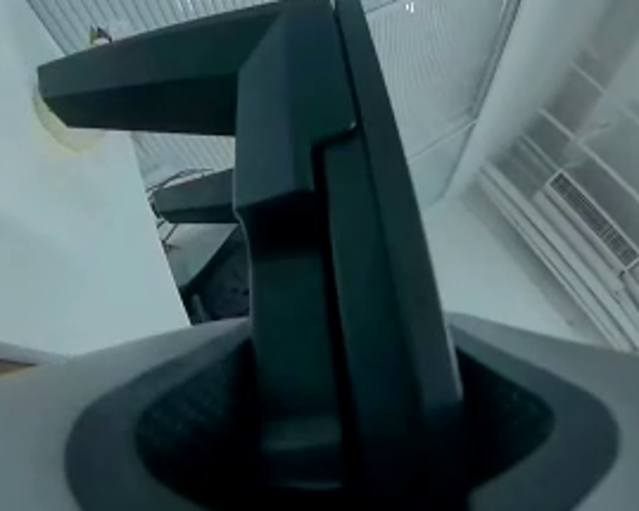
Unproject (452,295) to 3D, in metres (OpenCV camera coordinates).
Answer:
(1.040, 0.352, 2.830)

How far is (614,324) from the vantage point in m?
2.29

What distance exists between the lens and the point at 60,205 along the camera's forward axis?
0.39 meters

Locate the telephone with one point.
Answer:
(329, 238)

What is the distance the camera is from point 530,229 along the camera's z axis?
2524 millimetres

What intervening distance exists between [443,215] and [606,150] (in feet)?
4.65

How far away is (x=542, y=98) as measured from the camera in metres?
2.25

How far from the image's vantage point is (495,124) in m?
2.11

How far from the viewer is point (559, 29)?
146.0 cm

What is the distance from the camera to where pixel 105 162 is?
1.944 feet

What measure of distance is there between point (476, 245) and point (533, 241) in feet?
1.65

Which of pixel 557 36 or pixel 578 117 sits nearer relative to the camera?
pixel 557 36

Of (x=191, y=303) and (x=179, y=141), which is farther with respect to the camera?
(x=191, y=303)

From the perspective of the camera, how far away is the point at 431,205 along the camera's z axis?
296.2cm

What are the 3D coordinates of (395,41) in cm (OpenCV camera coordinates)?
(25.2, -68.5, 100.3)

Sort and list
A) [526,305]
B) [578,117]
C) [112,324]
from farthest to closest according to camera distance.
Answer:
[526,305], [578,117], [112,324]

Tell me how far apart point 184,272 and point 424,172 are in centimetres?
155.7

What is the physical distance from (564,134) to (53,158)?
3.12 m
